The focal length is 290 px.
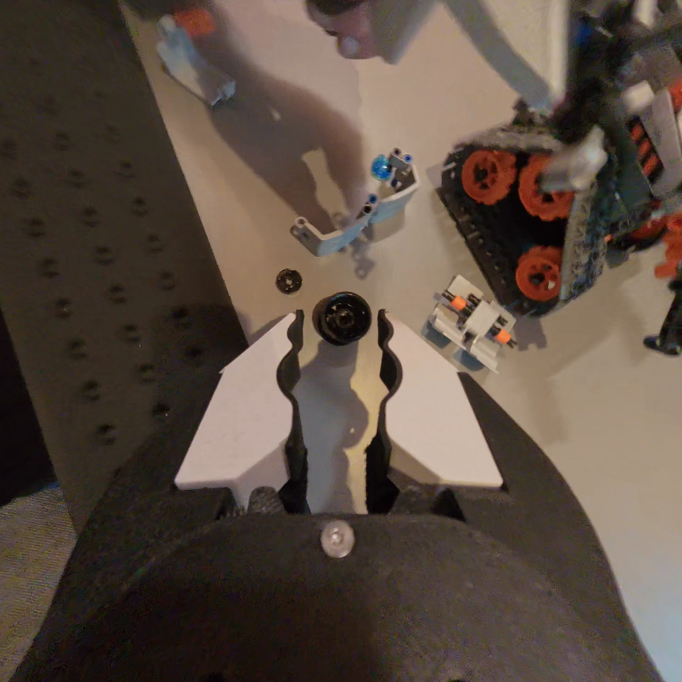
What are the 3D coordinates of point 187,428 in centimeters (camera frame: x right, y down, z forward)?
(-3.9, 2.2, 7.3)

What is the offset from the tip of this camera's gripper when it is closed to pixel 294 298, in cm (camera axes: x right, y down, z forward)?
(-3.0, -1.2, 3.0)

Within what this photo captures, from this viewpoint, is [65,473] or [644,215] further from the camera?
[644,215]

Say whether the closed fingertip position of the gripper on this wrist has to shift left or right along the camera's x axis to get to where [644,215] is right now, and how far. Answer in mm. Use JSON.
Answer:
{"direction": "right", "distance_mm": 164}

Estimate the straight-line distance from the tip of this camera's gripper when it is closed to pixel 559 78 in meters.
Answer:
0.11

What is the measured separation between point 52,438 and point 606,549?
0.35 meters

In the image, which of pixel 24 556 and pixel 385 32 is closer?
pixel 385 32

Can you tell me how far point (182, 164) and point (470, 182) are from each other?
0.629 feet

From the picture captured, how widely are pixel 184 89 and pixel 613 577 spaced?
28.5cm

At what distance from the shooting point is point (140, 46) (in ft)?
0.60

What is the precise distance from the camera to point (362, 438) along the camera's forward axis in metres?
0.18

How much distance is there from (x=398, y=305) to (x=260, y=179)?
12.4 centimetres

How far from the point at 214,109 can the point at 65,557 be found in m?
1.10

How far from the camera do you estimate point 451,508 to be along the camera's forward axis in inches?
2.45

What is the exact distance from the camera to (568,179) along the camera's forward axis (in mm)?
78

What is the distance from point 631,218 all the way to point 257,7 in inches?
11.08

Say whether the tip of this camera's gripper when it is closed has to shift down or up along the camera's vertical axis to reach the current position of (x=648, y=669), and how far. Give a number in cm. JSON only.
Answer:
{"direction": "down", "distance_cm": 6.1}

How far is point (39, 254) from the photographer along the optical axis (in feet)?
0.46

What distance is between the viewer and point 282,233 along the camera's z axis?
0.612 feet

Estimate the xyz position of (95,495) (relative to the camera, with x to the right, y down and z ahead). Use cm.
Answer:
(-11.4, 7.1, 13.2)

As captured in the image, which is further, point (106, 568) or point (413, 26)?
point (413, 26)

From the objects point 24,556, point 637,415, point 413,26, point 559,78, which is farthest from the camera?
point 24,556

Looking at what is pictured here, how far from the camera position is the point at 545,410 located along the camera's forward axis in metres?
0.21

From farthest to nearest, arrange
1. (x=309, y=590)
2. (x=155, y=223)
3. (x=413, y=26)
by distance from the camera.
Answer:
(x=155, y=223)
(x=413, y=26)
(x=309, y=590)

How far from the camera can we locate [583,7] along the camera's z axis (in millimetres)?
67

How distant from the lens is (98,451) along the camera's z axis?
13.5cm

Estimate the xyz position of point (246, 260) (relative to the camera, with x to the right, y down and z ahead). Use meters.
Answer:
(-0.059, -0.050, 0.179)
